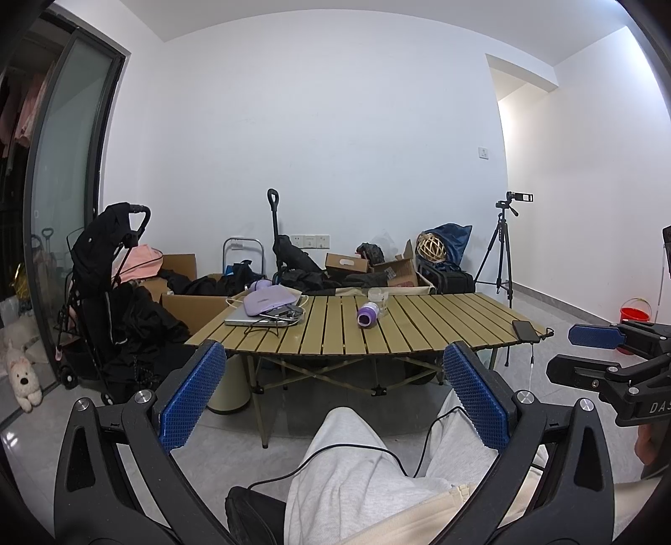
So how far away from us is the spot at (x=250, y=281) in this picture in m? -> About 1.35 metres from the camera.
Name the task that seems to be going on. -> Handling items on a table with grippers
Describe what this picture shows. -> A person in light-coloured pants sits before a slatted folding table in a white-walled room with a stroller, cardboard boxes, bags and a tripod, with black gripper jaws with blue pads in the foreground.
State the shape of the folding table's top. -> It is roughly rectangular.
Where along the depth axis is the slatted folding table located at (x=440, y=323), counting from the camera in m? -> About 0.79 metres.
